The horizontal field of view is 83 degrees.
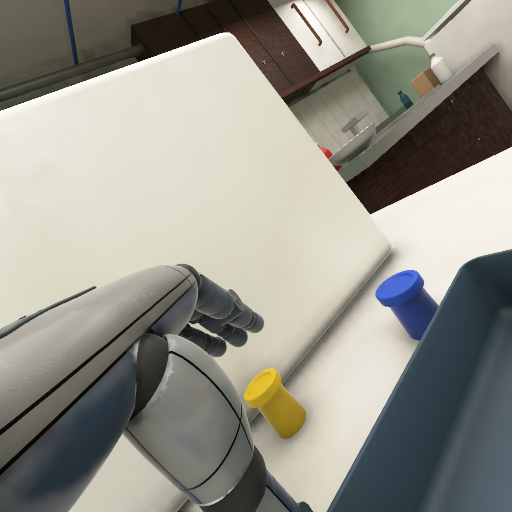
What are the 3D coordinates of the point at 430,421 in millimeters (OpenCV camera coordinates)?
(96, 91, 158)

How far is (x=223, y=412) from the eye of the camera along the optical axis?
0.261 feet

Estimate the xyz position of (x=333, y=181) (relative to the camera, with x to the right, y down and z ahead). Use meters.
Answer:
(0.114, -0.110, 0.426)

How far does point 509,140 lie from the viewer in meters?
1.959

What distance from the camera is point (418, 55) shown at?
9.646ft

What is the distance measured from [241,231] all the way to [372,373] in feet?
0.670

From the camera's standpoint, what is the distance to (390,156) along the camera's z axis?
145.6 centimetres

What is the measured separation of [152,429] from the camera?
72mm

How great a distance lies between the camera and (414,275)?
242 millimetres

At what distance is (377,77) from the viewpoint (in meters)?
3.326

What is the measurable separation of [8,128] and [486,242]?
1.633 ft

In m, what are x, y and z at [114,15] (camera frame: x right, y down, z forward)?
(-0.932, -1.584, 1.903)

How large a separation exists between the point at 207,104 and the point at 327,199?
20.5 centimetres

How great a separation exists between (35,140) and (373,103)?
11.608 feet

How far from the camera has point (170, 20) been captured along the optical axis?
207.3cm

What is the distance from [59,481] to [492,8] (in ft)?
9.377

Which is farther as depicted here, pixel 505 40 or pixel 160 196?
pixel 505 40

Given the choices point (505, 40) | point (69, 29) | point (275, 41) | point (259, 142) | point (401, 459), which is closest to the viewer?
point (401, 459)

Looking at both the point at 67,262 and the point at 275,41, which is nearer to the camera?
the point at 67,262

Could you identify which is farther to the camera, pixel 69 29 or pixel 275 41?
pixel 275 41

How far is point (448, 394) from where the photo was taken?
0.554ft

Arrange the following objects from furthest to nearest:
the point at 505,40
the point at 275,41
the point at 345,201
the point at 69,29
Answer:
the point at 275,41 → the point at 505,40 → the point at 69,29 → the point at 345,201

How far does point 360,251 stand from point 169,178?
0.277m
